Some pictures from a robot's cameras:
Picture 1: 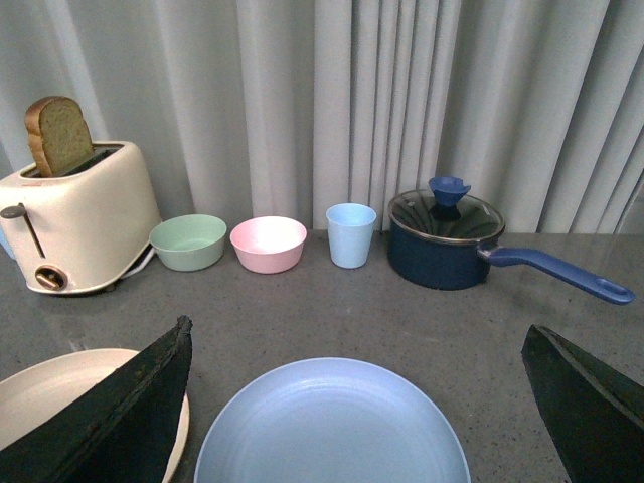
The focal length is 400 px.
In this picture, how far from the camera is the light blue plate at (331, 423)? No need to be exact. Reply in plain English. Along the camera's viewing axis, the light blue plate at (331, 423) is 39 cm out.
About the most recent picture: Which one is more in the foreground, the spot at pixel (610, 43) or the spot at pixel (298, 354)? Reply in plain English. The nearer to the camera, of the spot at pixel (610, 43) and the spot at pixel (298, 354), is the spot at pixel (298, 354).
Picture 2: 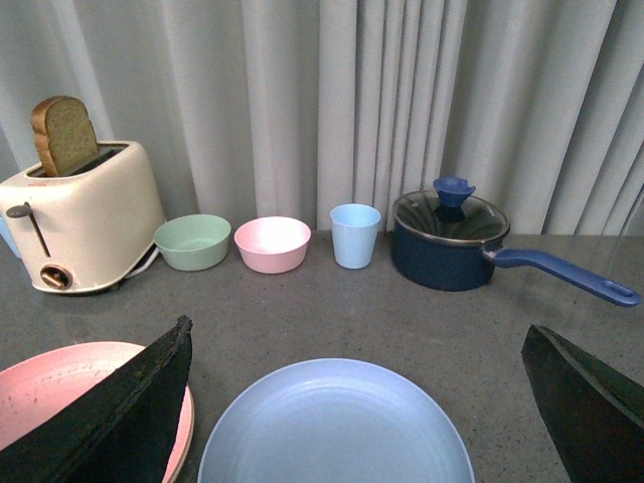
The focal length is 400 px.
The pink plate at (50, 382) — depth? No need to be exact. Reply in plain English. In this image, the depth of the pink plate at (50, 382) is roughly 40 cm.
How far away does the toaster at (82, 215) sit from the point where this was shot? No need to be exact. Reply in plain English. The toaster at (82, 215) lies at roughly 49 cm from the camera.
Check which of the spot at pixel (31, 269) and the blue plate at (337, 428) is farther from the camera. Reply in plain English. Between the spot at pixel (31, 269) and the blue plate at (337, 428), the object deeper in the scene is the spot at pixel (31, 269).
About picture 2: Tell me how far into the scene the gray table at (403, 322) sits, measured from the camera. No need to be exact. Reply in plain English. Seen from the camera, the gray table at (403, 322) lies at a depth of 52 cm.
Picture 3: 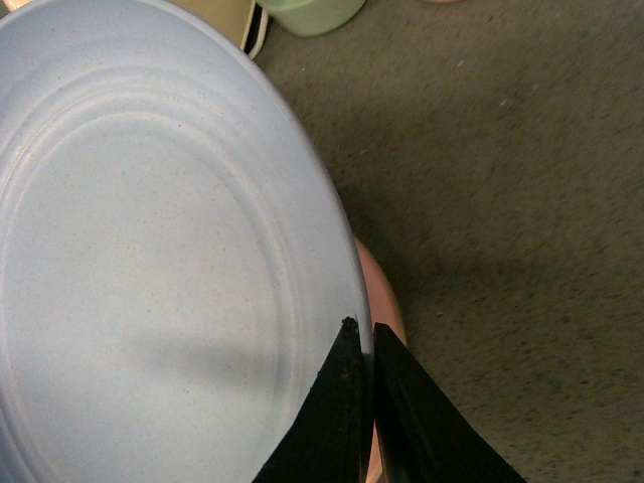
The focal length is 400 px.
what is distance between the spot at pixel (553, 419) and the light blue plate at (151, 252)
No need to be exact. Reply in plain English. The vector from the spot at pixel (553, 419) to the light blue plate at (151, 252) has a length of 21 cm.
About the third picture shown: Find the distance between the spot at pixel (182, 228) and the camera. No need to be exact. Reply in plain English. The camera is separated from the spot at pixel (182, 228) by 14 cm.
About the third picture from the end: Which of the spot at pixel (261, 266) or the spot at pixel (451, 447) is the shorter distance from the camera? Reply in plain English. Of the spot at pixel (261, 266) and the spot at pixel (451, 447), the camera is closer to the spot at pixel (451, 447).
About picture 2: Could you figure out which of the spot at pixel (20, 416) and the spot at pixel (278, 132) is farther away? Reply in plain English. Comparing how far the spot at pixel (20, 416) and the spot at pixel (278, 132) are from the camera, the farther is the spot at pixel (278, 132).
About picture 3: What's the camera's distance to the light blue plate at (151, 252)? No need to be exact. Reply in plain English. The picture puts the light blue plate at (151, 252) at a depth of 14 cm.
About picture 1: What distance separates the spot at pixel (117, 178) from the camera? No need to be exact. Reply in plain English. From the look of it, the spot at pixel (117, 178) is 56 cm from the camera.
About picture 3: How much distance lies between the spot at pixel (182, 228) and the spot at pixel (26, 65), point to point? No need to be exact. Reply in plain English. The segment joining the spot at pixel (182, 228) and the spot at pixel (26, 65) has a length of 9 cm.
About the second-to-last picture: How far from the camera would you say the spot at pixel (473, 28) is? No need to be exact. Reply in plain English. The camera is separated from the spot at pixel (473, 28) by 58 cm.
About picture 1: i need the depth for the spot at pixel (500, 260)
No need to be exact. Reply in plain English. The spot at pixel (500, 260) is at a depth of 52 cm.
